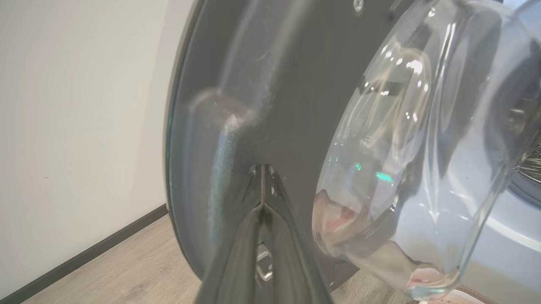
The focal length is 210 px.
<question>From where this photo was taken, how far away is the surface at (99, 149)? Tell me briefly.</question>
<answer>The distance from the camera to the surface at (99, 149) is 24.2 in.</answer>
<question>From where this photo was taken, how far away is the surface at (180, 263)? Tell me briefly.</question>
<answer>The distance from the camera to the surface at (180, 263) is 25.2 in.</answer>
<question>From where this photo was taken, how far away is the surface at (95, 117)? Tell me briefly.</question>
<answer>The distance from the camera to the surface at (95, 117) is 22.7 in.</answer>
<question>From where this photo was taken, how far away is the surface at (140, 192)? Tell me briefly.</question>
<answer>The distance from the camera to the surface at (140, 192) is 29.6 in.</answer>
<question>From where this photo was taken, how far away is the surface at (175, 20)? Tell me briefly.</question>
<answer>The distance from the camera to the surface at (175, 20) is 24.3 in.</answer>
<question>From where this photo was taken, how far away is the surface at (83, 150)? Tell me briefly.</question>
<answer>The distance from the camera to the surface at (83, 150) is 23.1 in.</answer>
